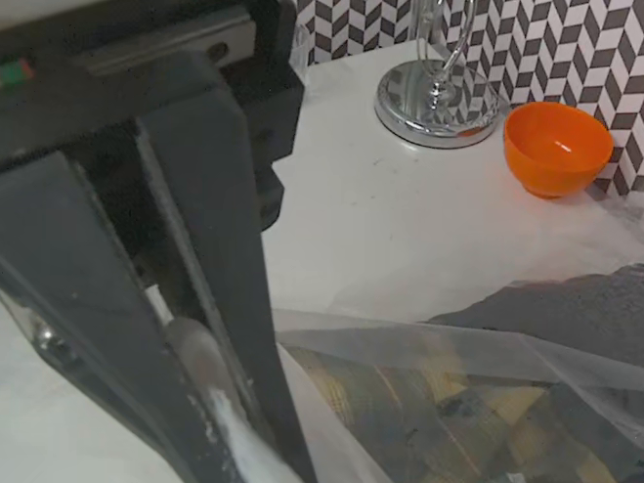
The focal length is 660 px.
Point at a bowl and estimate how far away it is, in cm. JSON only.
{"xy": [560, 145], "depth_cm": 68.4}
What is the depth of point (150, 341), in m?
0.117
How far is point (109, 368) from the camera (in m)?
0.113
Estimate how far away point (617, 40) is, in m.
0.607
